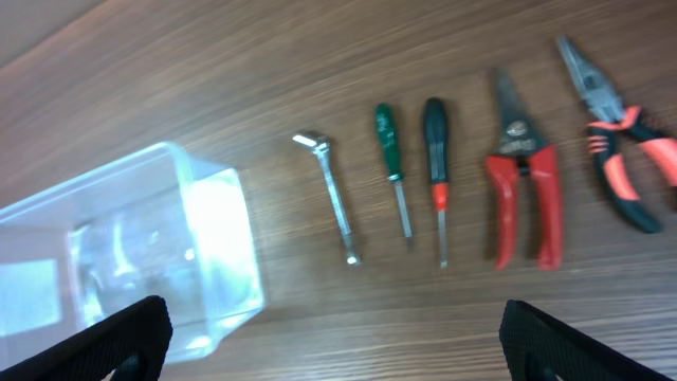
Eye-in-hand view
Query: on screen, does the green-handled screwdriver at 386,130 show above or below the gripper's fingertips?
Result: The green-handled screwdriver at 386,130 appears above the gripper's fingertips in the picture.
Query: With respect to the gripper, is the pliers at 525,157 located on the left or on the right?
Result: Right, I think.
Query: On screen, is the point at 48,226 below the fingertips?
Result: No.
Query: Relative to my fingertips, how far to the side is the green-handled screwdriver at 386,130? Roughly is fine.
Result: For the green-handled screwdriver at 386,130: 45 mm right.
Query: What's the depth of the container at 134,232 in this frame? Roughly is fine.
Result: 429 mm.
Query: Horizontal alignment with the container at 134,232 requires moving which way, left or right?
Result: Left, that's it.
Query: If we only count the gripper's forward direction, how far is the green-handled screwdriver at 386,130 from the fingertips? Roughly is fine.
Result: 235 mm ahead.
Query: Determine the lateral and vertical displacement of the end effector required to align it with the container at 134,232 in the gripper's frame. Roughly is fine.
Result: It's 254 mm left and 156 mm down in the gripper's frame.
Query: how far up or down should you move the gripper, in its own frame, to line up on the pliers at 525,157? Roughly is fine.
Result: The gripper's vertical error to the pliers at 525,157, expressed in its own frame, is 21 mm down.
